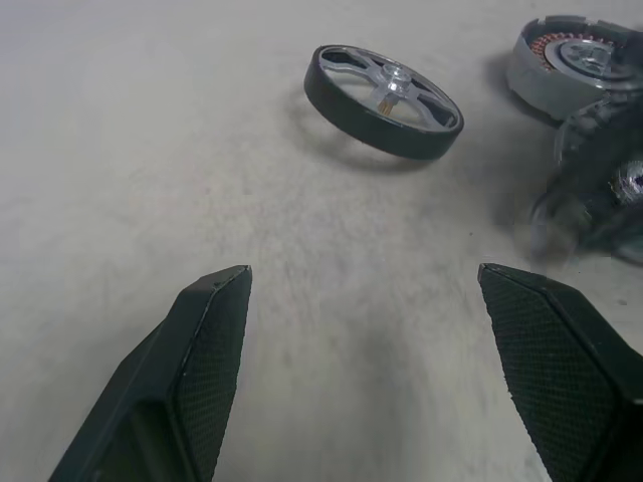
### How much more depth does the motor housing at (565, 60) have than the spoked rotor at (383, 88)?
approximately 31 millimeters

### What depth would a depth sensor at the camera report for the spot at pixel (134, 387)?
approximately 56 millimeters

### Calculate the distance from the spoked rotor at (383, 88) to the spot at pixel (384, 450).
approximately 126 millimeters

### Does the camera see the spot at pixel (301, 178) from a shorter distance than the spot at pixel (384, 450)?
no

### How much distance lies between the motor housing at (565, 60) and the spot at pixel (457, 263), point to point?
approximately 128 millimeters

